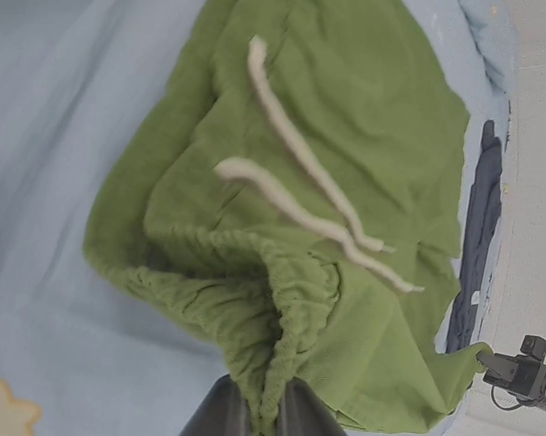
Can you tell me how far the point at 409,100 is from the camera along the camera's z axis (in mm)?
277

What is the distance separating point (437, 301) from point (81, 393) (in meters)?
0.42

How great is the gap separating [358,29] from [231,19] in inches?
4.53

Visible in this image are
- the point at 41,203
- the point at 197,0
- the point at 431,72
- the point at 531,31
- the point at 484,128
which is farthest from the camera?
the point at 531,31

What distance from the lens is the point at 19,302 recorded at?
0.10 metres

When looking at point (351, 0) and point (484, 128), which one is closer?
point (351, 0)

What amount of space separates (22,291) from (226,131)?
110mm

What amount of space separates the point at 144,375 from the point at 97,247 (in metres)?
0.07

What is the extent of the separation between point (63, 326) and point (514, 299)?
3.554ft

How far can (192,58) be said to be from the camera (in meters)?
0.14

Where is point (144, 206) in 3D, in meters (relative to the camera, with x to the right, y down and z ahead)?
(-0.053, -0.005, 0.124)

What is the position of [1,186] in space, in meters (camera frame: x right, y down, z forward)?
(-0.099, -0.011, 0.093)

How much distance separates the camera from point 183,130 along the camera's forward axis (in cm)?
13.4

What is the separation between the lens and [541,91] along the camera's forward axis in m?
0.93

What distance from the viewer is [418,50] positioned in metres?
0.30

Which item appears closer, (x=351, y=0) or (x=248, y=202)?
(x=248, y=202)

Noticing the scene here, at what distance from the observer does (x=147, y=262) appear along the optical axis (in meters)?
0.12

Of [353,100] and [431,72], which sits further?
[431,72]

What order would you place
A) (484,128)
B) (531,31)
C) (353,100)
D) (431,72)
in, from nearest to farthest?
(353,100), (431,72), (484,128), (531,31)

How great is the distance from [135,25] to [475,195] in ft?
2.15

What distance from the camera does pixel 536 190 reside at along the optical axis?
856 millimetres

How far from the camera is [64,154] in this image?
4.26 inches

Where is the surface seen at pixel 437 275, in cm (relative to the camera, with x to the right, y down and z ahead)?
(21.4, 7.5, 38.3)
